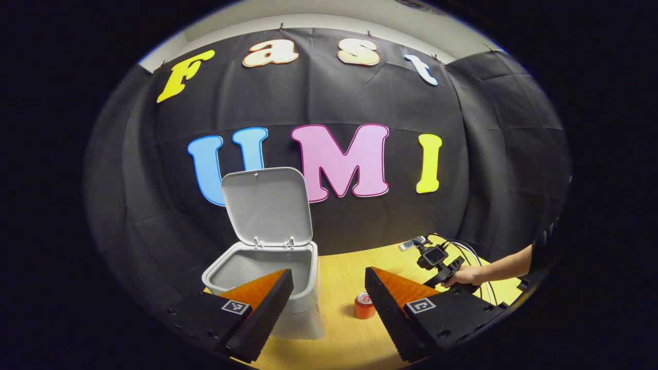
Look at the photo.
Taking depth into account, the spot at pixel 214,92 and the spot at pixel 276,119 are 0.33 metres apart.
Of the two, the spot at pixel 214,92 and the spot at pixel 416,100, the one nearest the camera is the spot at pixel 214,92.
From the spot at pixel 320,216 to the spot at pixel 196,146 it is 0.60 metres.
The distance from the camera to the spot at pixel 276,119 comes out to 0.51 metres.
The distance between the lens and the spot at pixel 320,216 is 0.65 metres.
